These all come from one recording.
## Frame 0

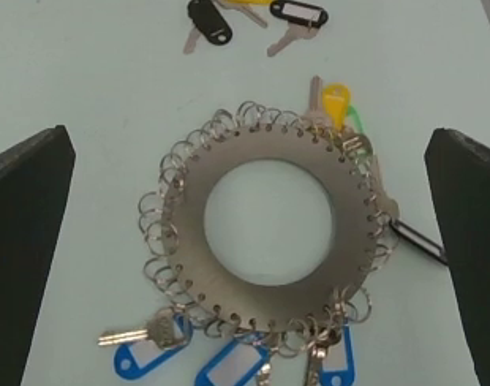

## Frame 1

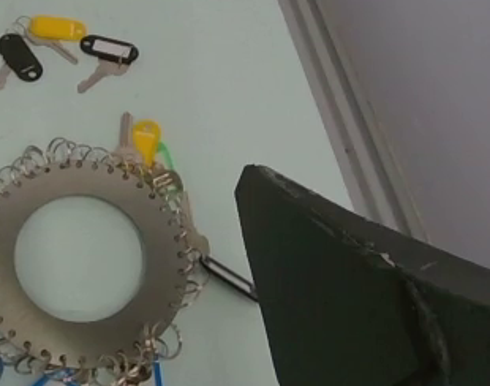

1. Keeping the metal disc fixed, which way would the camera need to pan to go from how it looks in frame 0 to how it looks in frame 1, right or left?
right
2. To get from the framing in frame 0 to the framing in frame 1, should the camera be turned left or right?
right
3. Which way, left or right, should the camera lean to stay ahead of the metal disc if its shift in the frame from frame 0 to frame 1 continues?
left
